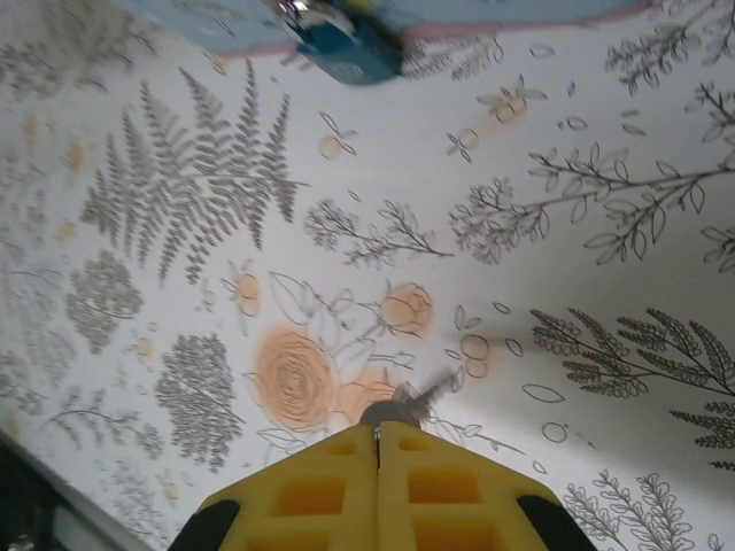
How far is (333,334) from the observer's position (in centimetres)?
16.5

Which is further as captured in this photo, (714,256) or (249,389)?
(249,389)

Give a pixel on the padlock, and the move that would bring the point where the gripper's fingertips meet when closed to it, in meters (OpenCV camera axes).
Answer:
(345, 51), offset (-0.009, -0.101, 0.037)

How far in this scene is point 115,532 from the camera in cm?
24.3

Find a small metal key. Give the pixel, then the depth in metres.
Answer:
(401, 404), 0.152 metres

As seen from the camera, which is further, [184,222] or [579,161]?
[184,222]

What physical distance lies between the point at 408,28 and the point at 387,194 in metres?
0.05

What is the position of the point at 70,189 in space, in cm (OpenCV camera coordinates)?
(-17.5, -5.0, 25.8)

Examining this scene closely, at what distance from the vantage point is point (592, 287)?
0.12 m

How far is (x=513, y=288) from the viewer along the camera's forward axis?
0.13 m

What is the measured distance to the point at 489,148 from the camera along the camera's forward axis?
0.441 feet

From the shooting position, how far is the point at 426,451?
7.7 cm

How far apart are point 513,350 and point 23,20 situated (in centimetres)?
35.5

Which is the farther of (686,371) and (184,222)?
(184,222)

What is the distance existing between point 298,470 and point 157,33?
225 millimetres

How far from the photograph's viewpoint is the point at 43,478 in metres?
0.28

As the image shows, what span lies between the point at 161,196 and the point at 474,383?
17.0cm

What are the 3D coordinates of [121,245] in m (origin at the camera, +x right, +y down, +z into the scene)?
(-0.131, -0.016, 0.233)

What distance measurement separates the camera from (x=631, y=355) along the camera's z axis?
0.383 feet
